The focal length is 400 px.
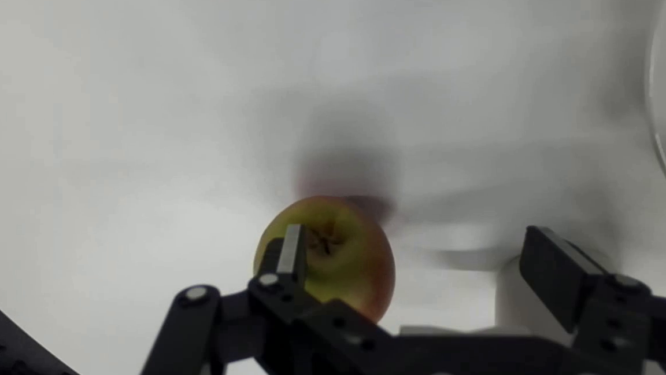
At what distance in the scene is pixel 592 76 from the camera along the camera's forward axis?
14.7 centimetres

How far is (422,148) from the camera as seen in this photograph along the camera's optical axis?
181 mm

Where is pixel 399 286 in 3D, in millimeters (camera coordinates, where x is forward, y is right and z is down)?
(249, 42, 63)

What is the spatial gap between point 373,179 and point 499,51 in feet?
0.263

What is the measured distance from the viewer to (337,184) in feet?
0.669

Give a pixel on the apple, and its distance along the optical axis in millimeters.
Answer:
(346,267), 171 millimeters

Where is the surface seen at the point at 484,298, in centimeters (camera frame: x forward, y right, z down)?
(24.2, 9.3, 6.8)

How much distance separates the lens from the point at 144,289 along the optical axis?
1.021 ft

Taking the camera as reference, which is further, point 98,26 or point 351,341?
point 98,26

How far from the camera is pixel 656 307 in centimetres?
10.8

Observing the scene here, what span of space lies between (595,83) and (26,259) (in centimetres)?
39.5

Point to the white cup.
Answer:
[514, 307]

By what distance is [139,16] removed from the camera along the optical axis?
164 mm

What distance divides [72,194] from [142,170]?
6.4cm

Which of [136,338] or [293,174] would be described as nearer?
[293,174]

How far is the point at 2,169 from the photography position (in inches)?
9.74

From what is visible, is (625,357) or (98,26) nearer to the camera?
(625,357)

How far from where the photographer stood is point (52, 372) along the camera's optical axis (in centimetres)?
305.7

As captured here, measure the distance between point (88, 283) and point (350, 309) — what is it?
31.1cm
